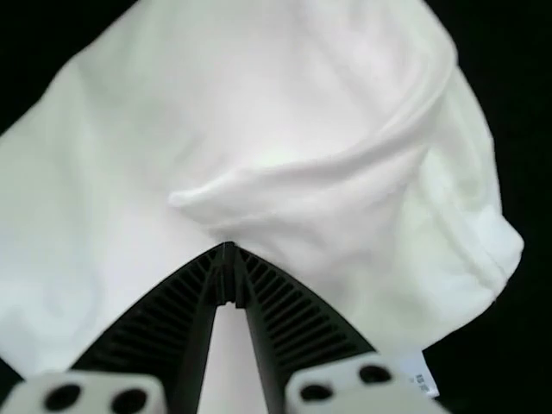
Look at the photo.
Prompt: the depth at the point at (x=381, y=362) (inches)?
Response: Estimated at 3.3in.

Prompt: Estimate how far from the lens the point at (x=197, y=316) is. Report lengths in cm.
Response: The camera is 10.4cm from the point at (x=197, y=316).

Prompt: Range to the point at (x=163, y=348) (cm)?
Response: Estimated at 9.2cm.

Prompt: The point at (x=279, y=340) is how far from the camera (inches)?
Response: The point at (x=279, y=340) sits about 3.7in away.

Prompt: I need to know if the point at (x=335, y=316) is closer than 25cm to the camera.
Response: yes

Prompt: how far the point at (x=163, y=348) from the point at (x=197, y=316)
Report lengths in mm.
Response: 14mm

